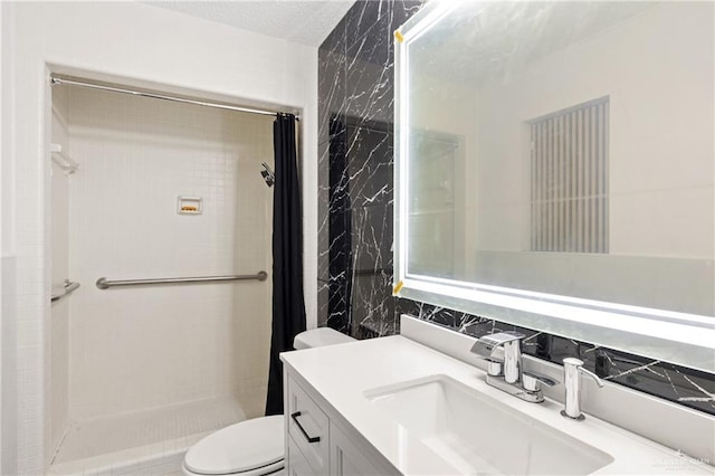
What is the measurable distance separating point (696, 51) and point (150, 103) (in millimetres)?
2726

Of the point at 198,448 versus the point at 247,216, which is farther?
the point at 247,216

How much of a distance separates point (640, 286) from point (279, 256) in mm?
1664

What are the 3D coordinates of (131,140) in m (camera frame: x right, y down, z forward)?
(-1.46, -0.63, 2.40)

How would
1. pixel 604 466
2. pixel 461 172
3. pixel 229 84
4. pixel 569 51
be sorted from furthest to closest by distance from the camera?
pixel 229 84 > pixel 461 172 > pixel 569 51 > pixel 604 466

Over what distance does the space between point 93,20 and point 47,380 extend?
5.21 feet

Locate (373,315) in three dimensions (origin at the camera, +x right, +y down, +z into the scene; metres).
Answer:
(0.07, 0.32, 1.54)

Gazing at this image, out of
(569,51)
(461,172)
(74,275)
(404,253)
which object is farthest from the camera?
(74,275)

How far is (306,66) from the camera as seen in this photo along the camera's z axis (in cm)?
211

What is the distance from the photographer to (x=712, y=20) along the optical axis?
0.60 meters

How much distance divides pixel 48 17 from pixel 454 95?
1.72 m

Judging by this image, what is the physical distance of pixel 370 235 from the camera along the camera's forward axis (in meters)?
1.56

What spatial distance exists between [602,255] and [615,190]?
13 centimetres

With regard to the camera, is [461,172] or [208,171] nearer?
[461,172]

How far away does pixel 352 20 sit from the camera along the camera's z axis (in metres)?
1.75

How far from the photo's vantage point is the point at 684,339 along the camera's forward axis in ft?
2.05

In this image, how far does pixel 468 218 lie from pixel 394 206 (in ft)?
1.14

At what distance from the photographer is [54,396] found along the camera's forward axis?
1.90m

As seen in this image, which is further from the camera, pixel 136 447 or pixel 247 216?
pixel 247 216

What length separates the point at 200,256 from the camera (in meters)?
2.61

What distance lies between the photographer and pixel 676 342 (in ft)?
2.07

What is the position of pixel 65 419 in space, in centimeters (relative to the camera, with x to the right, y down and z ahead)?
(-169, 105, 215)

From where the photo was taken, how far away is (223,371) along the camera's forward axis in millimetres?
2670
